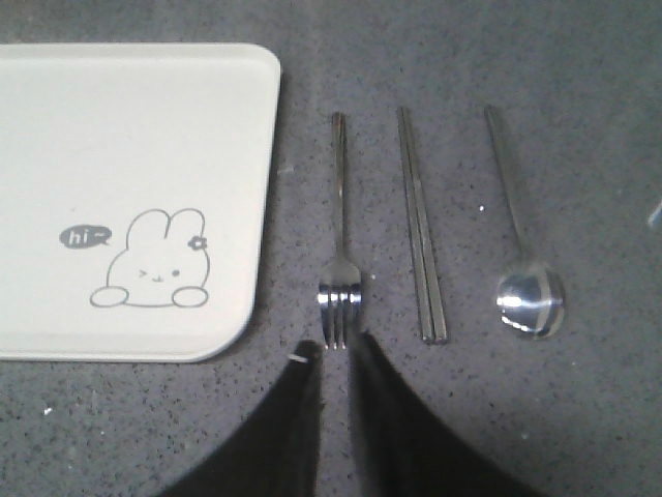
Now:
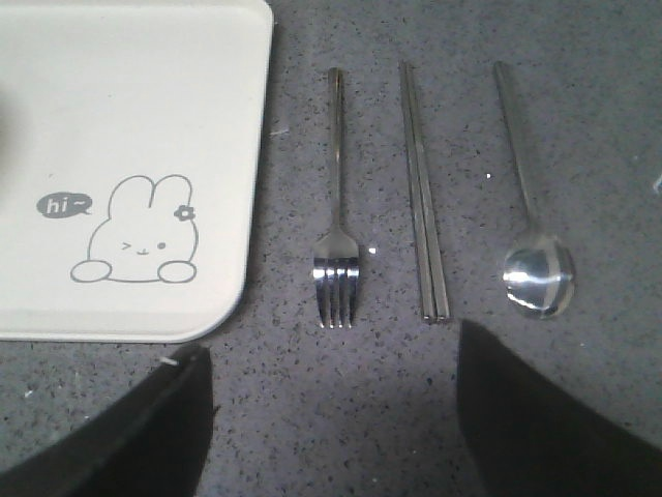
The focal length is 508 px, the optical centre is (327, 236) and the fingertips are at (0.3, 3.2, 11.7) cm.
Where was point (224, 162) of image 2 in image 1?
[235, 196]
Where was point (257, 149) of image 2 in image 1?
[265, 185]
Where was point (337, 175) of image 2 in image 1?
[340, 208]
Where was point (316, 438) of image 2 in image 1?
[320, 452]
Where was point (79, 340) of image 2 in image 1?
[96, 360]
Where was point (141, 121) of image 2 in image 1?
[157, 160]
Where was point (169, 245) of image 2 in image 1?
[182, 273]
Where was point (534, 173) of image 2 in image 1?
[524, 206]
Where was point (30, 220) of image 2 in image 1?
[53, 250]
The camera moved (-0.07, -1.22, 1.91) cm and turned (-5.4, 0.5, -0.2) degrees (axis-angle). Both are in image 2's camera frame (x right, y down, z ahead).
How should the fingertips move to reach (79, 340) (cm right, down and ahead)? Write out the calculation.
Same point in image 1: (96, 360)
Lens distortion: small
Corrected for the turn = (96, 360) rotated by (5.4, -0.5, 0.2) degrees = (95, 310)
Disparity in y = 310 - 340 = -30 px
Pixels from centre = 310 - 236 = 74 px
Depth = (focal length * move down - pixels from centre * move ahead) / disparity = (508 * (-1.22) - 74 * 1.91) / (-30) = (-619.76 - 141.34) / (-30) = -761.1 / (-30) = 25.4 cm
Right of the camera = (x - centre x) * depth / focal length = (79 - 327) * 25.4 / 508 = -12.4 cm
Down from the camera = (y - centre y) * depth / focal length = (340 - 236) * 25.4 / 508 = 5.2 cm
From the fingertips = (right, down, depth) - fingertips = (-12.4, 5.2, 25.4) - (0.3, 3.2, 11.7) = (-12.7, 2.0, 13.7) cm
Is that point where the fingertips would close? no
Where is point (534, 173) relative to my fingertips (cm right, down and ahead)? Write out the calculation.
Same point in image 1: (524, 206)
Lens distortion: small
Corrected for the turn = (524, 206) rotated by (5.4, -0.5, 0.2) degrees = (521, 158)
Disparity in y = 158 - 173 = -15 px
Pixels from centre = 158 - 236 = -78 px
Depth = (focal length * move down - pixels from centre * move ahead) / disparity = (508 * (-1.22) - (-78) * 1.91) / (-15) = (-619.76 - (-148.98)) / (-15) = -470.78 / (-15) = 31.4 cm
Right of the camera = (x - centre x) * depth / focal length = (534 - 327) * 31.4 / 508 = 12.8 cm
Down from the camera = (y - centre y) * depth / focal length = (173 - 236) * 31.4 / 508 = -3.9 cm
From the fingertips = (right, down, depth) - fingertips = (12.8, -3.9, 31.4) - (0.3, 3.2, 11.7) = (12.5, -7.1, 19.7) cm
Is that point where the fingertips would close? no
